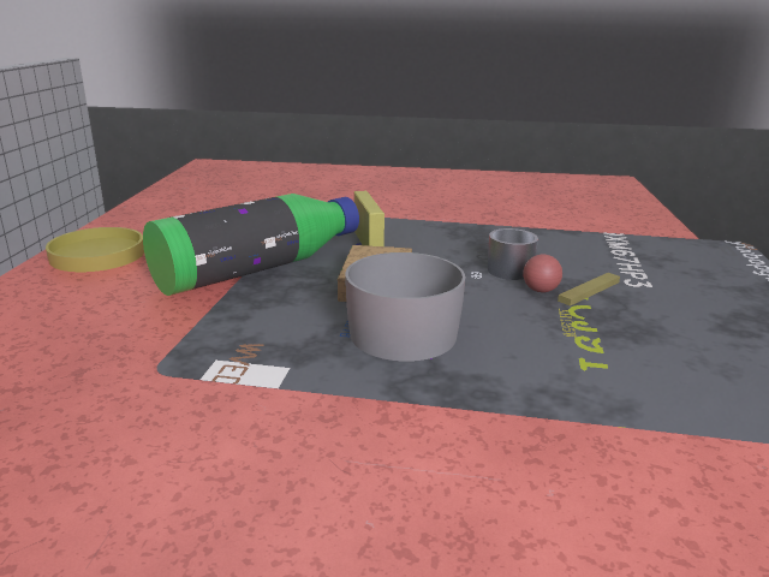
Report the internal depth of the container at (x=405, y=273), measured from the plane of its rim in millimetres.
37

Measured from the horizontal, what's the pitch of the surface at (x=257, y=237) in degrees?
71

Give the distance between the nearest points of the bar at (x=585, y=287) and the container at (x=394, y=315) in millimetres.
86

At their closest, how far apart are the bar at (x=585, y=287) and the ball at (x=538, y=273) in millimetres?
7

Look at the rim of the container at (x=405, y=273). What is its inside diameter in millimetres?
67

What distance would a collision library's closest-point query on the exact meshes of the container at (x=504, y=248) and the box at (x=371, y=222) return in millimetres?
82

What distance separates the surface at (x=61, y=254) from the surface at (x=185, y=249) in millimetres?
147

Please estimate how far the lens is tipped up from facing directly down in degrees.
66

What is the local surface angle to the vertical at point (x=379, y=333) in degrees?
4

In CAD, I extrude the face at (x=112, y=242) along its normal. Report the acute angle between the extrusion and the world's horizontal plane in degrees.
88

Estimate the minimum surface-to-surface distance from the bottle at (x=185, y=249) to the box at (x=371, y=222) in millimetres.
4

